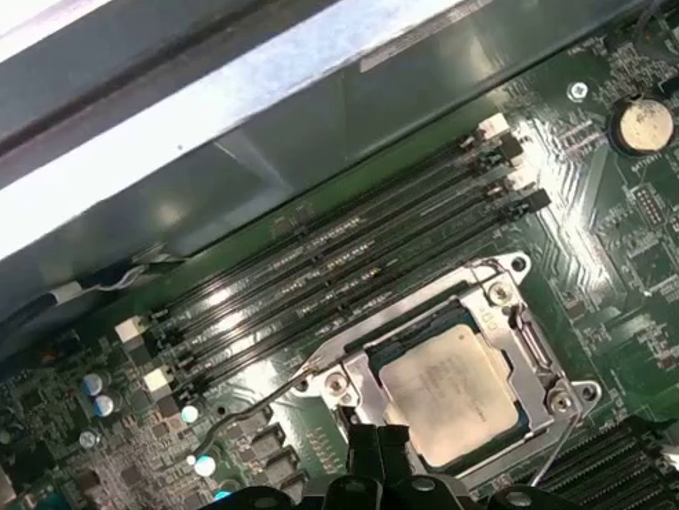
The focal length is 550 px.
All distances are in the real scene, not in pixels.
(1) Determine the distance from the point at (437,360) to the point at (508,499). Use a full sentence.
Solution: The estimated distance from the point at (508,499) to the point at (437,360) is 9.1 cm.
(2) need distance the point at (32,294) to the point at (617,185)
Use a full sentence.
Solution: distance from the point at (32,294) to the point at (617,185) is roughly 20.3 cm
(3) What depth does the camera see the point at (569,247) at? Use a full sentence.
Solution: The camera depth at the point at (569,247) is 20.7 cm.
